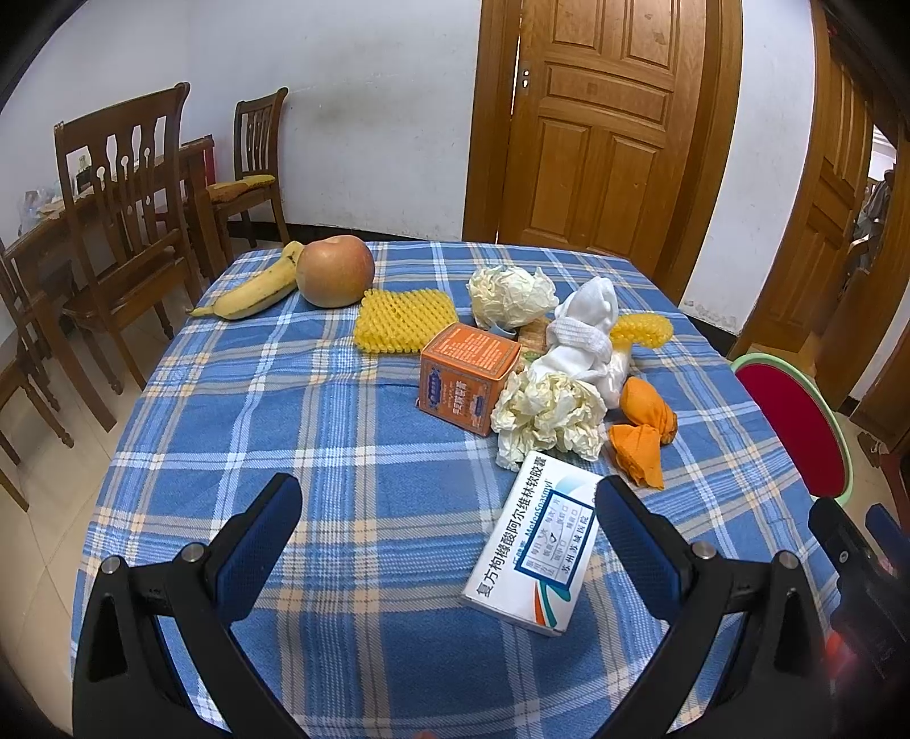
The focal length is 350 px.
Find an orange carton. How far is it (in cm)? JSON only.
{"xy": [470, 377], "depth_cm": 18.7}
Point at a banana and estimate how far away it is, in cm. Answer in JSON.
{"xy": [253, 290], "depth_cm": 27.6}
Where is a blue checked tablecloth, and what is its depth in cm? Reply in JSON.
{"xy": [341, 432], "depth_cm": 20.5}
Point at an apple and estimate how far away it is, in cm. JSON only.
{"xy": [335, 270], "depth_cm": 26.7}
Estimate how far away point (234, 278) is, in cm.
34.7
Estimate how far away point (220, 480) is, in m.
0.17
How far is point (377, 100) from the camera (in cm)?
110.8
